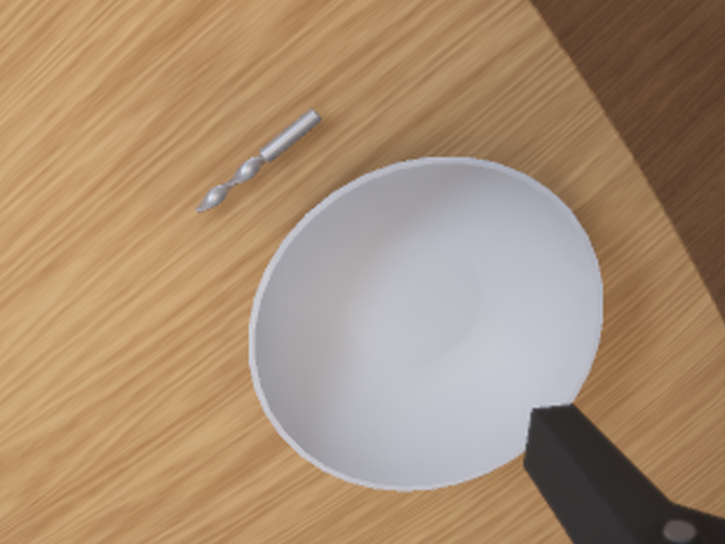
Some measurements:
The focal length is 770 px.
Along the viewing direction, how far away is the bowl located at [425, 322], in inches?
About 15.8 in.
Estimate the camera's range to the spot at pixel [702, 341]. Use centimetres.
The camera is 44.1 cm from the spot at pixel [702, 341].
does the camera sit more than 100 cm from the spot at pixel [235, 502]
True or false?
false
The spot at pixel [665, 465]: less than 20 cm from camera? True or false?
false
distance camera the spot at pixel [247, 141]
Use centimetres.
Somewhere near 35.8 cm.
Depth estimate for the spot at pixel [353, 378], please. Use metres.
Looks like 0.402 m.
